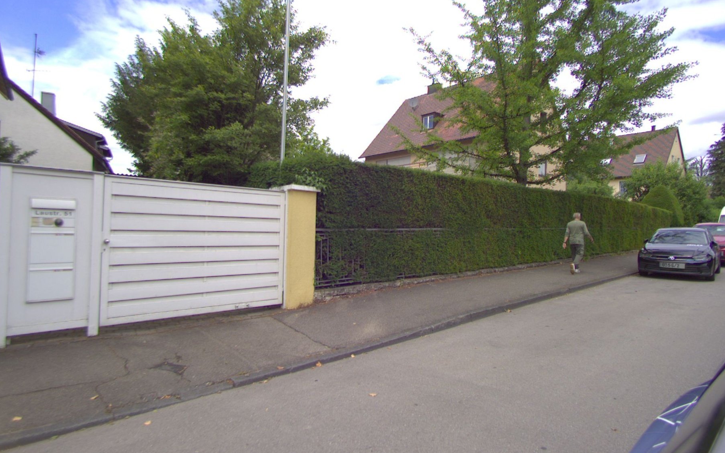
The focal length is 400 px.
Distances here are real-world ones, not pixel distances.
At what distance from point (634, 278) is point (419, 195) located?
707 centimetres

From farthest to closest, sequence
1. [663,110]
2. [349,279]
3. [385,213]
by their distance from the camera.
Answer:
[663,110] > [385,213] > [349,279]

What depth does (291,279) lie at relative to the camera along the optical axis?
21.5 ft

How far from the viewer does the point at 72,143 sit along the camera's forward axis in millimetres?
24101

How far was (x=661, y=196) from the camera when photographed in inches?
1028

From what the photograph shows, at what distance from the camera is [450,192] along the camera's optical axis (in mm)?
9485

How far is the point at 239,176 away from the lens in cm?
941

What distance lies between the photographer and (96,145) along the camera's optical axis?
2949 centimetres

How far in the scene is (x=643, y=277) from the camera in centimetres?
1138

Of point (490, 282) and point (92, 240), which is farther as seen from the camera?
point (490, 282)

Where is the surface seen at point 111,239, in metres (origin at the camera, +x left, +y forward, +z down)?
(3.13, 4.89, 0.16)

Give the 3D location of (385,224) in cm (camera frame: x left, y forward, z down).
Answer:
(-45, 806, -5)

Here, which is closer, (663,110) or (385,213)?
(385,213)

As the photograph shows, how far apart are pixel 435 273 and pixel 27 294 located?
7.21 meters

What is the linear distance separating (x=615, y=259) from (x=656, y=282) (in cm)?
490

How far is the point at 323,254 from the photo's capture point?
7.03 m

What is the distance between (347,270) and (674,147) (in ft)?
165

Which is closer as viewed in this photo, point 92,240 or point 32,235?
point 32,235

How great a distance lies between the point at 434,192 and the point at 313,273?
356 cm

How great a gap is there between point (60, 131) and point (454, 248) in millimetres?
25834

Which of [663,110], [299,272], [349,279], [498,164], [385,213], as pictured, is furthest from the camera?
[498,164]

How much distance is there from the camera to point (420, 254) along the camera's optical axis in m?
8.80

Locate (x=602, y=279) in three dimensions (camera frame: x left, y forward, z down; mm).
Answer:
(-6131, 10462, 1295)
